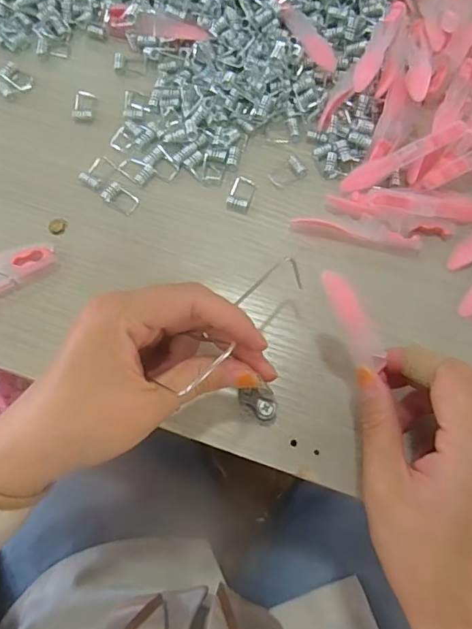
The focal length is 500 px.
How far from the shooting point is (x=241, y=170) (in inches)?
12.86

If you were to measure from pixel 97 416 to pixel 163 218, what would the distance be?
0.491 feet

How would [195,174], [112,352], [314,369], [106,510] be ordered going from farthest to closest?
[106,510]
[195,174]
[314,369]
[112,352]

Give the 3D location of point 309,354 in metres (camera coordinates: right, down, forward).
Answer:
(0.043, 0.023, 0.293)

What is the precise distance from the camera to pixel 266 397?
0.916 ft

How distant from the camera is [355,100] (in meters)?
0.327

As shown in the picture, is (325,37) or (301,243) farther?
(325,37)

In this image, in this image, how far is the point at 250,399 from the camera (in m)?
0.274

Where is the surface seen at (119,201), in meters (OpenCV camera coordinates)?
(-0.076, -0.074, 0.321)

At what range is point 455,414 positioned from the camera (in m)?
0.216

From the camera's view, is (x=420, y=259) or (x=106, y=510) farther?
(x=106, y=510)

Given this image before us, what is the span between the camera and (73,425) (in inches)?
8.63

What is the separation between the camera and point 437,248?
30.8cm

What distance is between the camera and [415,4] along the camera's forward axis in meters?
0.353

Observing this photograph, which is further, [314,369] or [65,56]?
[65,56]

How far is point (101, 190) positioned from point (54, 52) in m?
0.125

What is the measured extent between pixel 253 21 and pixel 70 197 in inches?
7.13

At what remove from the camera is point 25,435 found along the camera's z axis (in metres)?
0.227

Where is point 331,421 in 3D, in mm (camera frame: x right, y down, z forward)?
(53, 60, 280)

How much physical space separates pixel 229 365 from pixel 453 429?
0.102m

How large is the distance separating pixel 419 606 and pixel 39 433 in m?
0.184

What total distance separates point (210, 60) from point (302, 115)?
0.251 feet

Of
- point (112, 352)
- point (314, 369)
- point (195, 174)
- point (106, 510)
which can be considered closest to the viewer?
point (112, 352)
